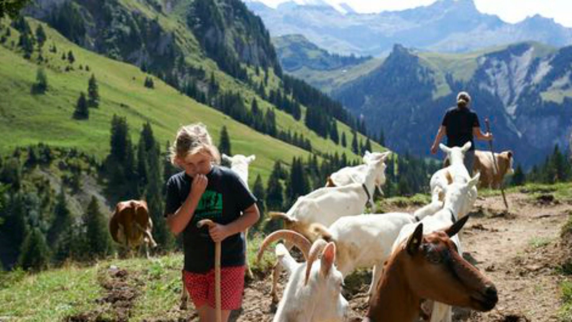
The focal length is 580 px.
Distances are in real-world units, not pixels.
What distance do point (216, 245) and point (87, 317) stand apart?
6.83 metres

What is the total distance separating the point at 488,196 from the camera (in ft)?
74.4

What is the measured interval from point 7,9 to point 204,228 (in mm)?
9734

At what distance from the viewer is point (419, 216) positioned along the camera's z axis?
1181cm

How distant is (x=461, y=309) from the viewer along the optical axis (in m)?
10.5

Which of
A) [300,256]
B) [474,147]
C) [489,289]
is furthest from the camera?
[474,147]

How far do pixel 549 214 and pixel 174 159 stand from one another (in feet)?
52.0

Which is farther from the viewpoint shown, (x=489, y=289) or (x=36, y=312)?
(x=36, y=312)

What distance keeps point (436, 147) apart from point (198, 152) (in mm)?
13037

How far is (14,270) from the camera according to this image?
17359mm

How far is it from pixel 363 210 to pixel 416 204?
7.14m

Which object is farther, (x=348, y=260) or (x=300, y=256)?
(x=300, y=256)

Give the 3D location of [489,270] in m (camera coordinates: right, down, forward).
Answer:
(4.41, 2.37, 12.55)

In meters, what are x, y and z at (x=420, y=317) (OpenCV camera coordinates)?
(2.33, 2.70, 10.01)

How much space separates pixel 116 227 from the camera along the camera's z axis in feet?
71.0

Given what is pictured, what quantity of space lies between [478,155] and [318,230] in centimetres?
2023

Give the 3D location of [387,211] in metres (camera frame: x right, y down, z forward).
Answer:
(3.50, 1.76, 20.03)

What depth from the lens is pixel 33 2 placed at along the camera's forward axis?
1734 centimetres

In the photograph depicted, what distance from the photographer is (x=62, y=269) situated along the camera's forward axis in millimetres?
18062

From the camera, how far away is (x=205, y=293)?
22.5 feet

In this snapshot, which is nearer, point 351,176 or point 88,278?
point 88,278

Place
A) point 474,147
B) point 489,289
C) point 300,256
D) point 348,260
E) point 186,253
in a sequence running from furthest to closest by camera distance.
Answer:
point 474,147
point 300,256
point 348,260
point 186,253
point 489,289

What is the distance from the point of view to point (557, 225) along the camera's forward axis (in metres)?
17.0
